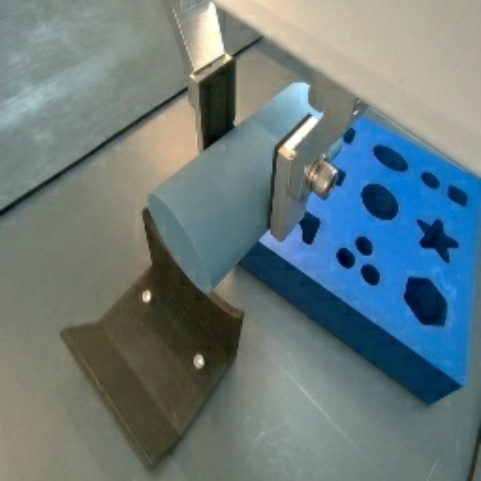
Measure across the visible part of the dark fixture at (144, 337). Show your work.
Actual size ≈ 12.2 cm
Opposite edges: (107, 312), (214, 384)
Size in the image = sqrt((214 - 107)^2 + (384 - 312)^2) = 129 px
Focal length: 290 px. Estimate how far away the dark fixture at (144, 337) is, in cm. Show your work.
Distance = focal length * actual size / size in the image = 290 * 12.2 / 129 = 27.4 cm
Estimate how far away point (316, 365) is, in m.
0.30
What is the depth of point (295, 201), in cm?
13.1
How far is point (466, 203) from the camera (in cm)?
34.9
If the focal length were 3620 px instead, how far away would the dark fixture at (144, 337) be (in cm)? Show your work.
Distance = focal length * actual size / size in the image = 3620 * 12.2 / 129 = 342.4 cm
